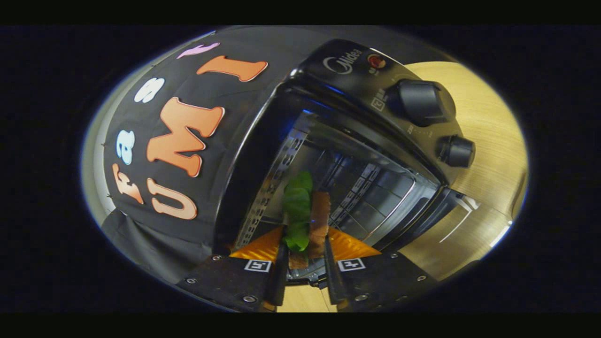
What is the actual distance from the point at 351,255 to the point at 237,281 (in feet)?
0.237

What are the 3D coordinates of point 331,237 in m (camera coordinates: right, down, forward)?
(0.023, 0.059, 0.116)

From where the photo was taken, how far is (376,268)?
0.202 feet

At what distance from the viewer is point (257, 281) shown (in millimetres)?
55

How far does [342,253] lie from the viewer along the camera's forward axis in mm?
90

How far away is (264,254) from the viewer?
0.090m

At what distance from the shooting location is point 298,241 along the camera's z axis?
0.107 meters

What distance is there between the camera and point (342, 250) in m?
0.093

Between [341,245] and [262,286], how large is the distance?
0.068 meters

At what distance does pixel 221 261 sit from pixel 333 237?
0.286ft

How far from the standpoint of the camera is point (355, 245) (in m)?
0.099

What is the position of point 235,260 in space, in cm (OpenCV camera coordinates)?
(-4.0, 5.8, 7.0)

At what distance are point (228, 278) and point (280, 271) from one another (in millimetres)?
32

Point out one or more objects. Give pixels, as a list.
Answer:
- perforated metal side wall [272,183]
- food [305,218]
- wooden tabletop [488,122]

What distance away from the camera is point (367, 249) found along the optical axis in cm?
9.1
